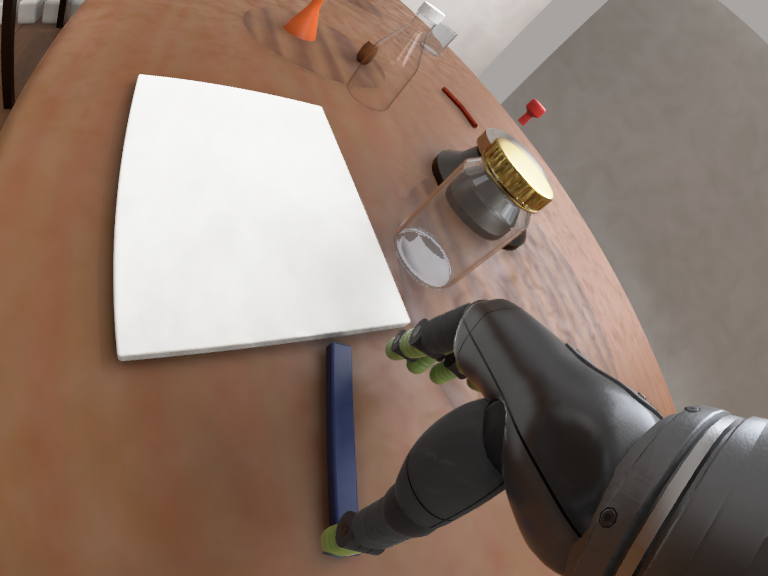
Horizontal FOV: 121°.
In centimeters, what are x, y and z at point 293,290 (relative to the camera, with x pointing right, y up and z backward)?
(-5.7, -0.2, -22.6)

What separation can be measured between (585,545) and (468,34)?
10.894 feet

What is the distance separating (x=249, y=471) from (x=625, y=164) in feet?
14.985

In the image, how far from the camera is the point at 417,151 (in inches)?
17.89

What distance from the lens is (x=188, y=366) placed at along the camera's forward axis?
173mm

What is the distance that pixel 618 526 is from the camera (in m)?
0.044

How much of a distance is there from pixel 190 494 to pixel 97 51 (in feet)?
1.303

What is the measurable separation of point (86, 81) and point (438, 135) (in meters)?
0.477

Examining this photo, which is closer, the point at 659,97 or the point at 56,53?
the point at 56,53

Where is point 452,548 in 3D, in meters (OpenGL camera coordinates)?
(0.046, -0.176, -0.199)

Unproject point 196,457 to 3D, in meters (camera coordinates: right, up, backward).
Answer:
(-0.094, -0.085, -0.152)

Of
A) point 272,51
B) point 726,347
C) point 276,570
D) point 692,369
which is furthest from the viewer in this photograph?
point 692,369

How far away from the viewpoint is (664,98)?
113.04 inches

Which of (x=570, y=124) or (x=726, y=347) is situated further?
(x=570, y=124)

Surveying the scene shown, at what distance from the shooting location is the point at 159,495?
5.14 inches

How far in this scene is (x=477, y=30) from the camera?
96.56 inches

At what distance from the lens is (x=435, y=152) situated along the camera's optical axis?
48.6cm

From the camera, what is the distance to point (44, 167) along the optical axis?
0.528 ft

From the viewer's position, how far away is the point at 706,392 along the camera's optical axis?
2.725 meters

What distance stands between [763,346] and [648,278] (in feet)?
5.224

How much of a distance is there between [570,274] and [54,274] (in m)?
0.648

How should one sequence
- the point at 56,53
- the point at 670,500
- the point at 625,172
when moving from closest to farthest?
the point at 670,500 < the point at 56,53 < the point at 625,172

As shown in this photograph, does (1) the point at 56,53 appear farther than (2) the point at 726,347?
No
